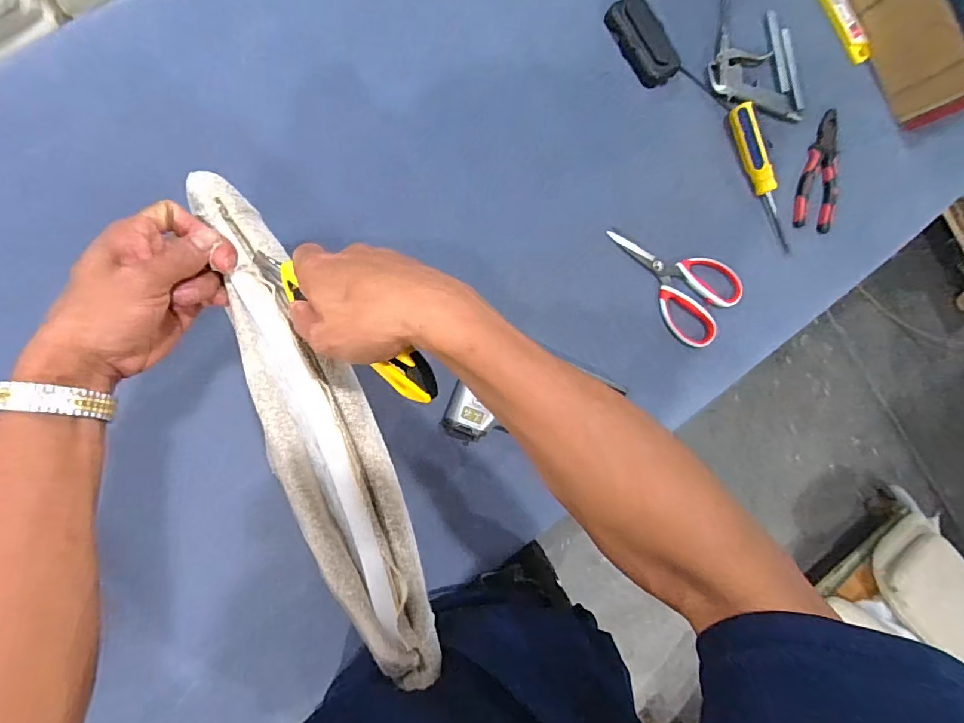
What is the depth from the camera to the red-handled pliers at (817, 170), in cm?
63.9
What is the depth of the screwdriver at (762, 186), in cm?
61.6
